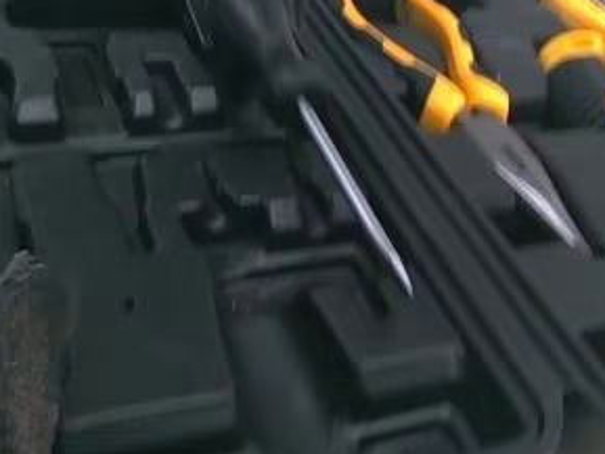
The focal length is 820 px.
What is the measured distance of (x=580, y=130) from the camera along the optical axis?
29.1cm

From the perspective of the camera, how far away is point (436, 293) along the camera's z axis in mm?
213

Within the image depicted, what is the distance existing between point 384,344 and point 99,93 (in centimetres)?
13.3

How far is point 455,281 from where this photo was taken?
0.213 meters

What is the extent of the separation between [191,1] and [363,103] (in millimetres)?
70

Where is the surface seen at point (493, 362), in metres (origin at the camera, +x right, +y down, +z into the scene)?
(0.045, 0.032, 0.195)

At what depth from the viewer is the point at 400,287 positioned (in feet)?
0.704

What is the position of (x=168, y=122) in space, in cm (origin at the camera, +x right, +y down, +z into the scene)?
(-4.3, -3.3, 26.3)

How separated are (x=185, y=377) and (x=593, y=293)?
0.366 feet

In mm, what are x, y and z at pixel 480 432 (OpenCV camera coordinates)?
(41, 48, 193)

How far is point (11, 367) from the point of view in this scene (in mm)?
80

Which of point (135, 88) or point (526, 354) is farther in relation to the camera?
point (135, 88)

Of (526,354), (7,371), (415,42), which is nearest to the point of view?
(7,371)

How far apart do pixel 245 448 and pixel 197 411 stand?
0.044ft

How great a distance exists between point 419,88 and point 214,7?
0.075 m

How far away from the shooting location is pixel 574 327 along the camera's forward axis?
0.689 ft

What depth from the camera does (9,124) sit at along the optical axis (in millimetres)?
251

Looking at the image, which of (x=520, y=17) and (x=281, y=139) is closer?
(x=281, y=139)

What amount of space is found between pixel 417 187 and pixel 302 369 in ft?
0.227

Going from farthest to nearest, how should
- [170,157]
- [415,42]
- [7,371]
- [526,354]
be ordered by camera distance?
[415,42] → [170,157] → [526,354] → [7,371]

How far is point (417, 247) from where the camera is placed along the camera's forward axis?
0.731 ft

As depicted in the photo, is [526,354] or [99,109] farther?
[99,109]

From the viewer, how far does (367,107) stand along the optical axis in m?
0.266
